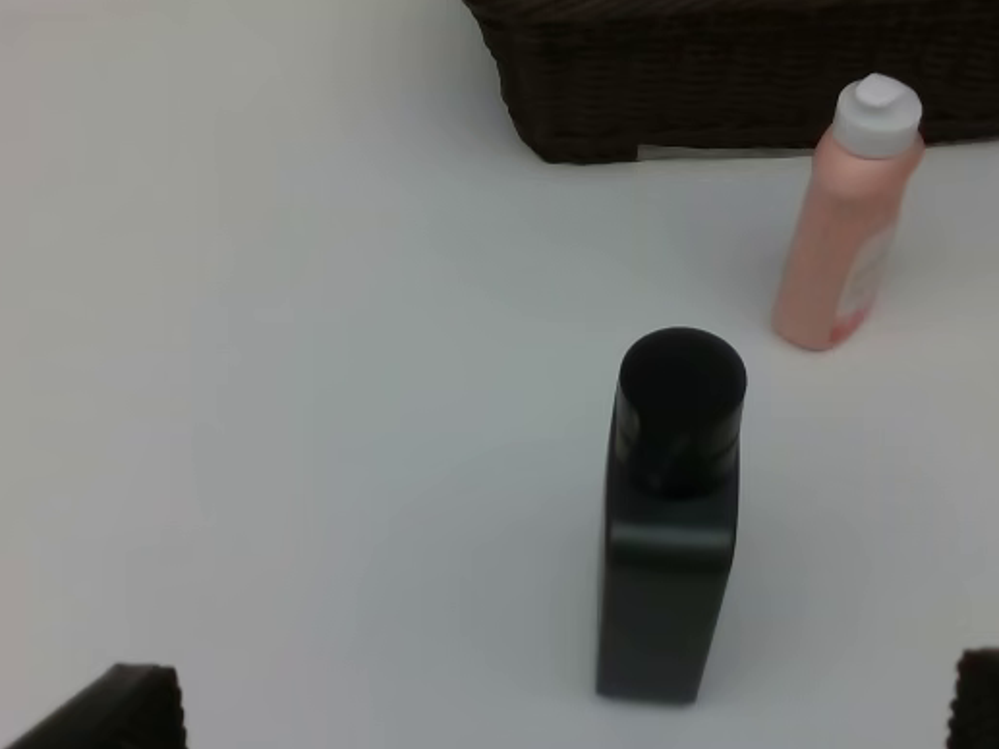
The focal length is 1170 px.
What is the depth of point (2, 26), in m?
0.597
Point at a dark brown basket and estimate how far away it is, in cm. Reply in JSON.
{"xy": [628, 43], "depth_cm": 47.0}
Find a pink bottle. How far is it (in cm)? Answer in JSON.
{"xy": [864, 161], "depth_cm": 38.5}
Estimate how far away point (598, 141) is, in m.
0.524
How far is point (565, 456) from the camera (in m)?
0.439
